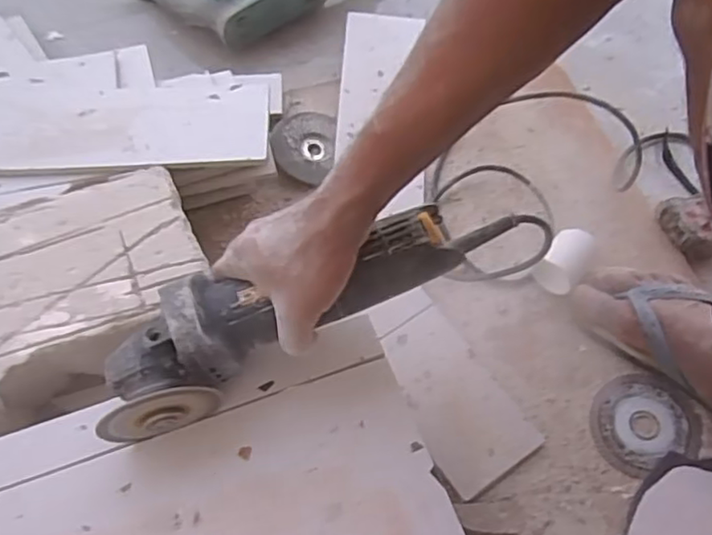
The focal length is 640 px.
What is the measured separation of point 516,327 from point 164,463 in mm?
364

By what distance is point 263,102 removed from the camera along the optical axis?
687mm

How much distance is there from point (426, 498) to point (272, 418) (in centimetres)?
13.1

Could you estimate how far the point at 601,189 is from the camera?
2.421ft

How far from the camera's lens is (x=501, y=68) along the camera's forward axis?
1.278 ft

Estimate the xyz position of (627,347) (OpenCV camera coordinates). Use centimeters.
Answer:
(27.1, 8.1, 62.8)

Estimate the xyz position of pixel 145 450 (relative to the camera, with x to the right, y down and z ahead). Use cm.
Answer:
(-15.7, 13.8, 46.7)

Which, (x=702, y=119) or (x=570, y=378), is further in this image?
(x=570, y=378)

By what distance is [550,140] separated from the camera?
2.532 feet

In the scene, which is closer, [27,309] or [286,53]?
[27,309]

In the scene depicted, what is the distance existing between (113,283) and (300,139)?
0.949ft

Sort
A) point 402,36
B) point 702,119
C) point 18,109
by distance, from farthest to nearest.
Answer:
point 402,36
point 18,109
point 702,119

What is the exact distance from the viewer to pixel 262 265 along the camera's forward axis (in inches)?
17.05

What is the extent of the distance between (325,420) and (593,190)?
44.0 cm

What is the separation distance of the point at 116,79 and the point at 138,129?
96mm

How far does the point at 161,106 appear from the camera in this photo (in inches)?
26.72

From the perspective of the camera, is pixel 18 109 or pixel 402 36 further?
pixel 402 36

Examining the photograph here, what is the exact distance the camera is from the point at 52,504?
17.58 inches

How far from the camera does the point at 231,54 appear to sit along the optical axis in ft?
2.847

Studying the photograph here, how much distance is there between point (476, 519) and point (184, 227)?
37.0 cm

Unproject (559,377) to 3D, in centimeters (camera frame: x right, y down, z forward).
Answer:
(20.3, 11.1, 62.3)

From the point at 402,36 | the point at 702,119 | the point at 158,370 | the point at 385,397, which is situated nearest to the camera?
the point at 702,119

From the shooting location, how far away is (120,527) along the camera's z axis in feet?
1.437
